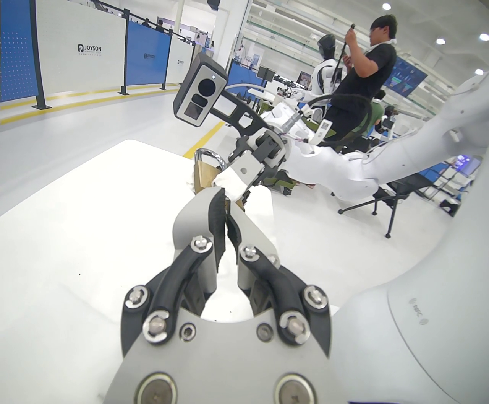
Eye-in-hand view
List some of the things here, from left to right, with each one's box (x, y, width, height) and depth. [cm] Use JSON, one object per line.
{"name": "white partition panel", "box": [36, 0, 90, 94], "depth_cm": 191.1}
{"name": "blue partition panel", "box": [126, 21, 45, 64], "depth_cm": 299.0}
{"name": "white partition panel", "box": [165, 35, 28, 48], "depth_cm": 396.4}
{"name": "blue partition panel", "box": [228, 62, 34, 39], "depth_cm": 497.1}
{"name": "large display screen", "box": [256, 66, 20, 16], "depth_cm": 411.5}
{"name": "white humanoid robot", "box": [291, 34, 46, 88], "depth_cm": 200.7}
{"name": "black folding chair", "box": [338, 173, 94, 66], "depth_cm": 196.5}
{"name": "large display screen", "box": [384, 57, 43, 40], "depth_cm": 403.1}

